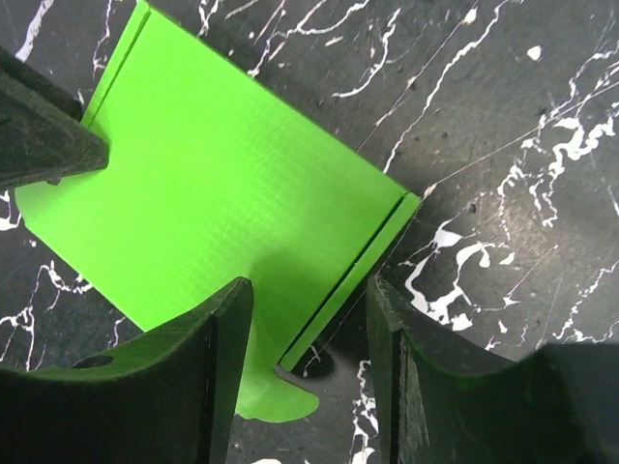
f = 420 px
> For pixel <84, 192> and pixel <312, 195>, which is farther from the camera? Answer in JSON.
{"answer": "pixel <84, 192>"}
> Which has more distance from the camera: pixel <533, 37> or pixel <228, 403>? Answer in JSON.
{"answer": "pixel <533, 37>"}
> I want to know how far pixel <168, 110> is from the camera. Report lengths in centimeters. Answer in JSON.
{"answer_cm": 16.0}
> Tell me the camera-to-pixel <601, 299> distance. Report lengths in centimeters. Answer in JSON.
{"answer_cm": 14.7}
